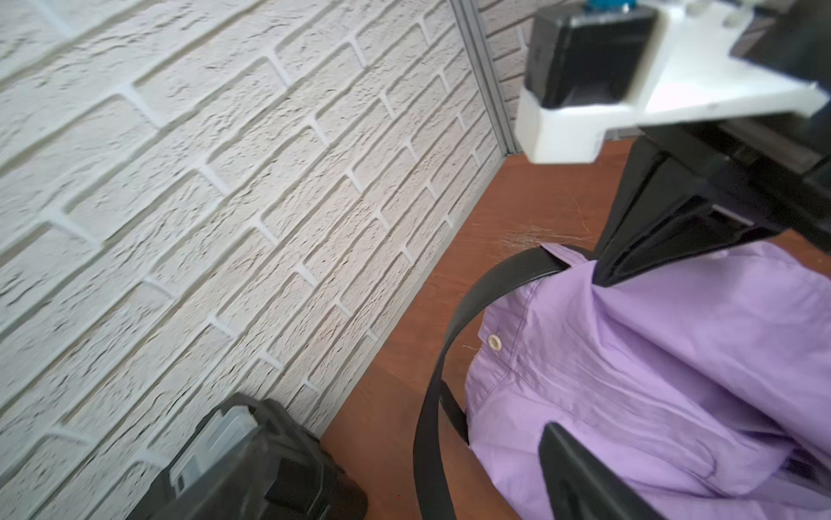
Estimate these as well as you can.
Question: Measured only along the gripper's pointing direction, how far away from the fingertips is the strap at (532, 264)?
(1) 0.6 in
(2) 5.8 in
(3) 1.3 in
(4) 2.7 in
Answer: 2

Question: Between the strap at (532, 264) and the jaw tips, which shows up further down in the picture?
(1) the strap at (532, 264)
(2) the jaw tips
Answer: 2

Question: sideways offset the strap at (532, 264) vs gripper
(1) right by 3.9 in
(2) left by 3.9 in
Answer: 1

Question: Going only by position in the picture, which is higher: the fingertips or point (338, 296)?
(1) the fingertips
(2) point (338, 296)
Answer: 2

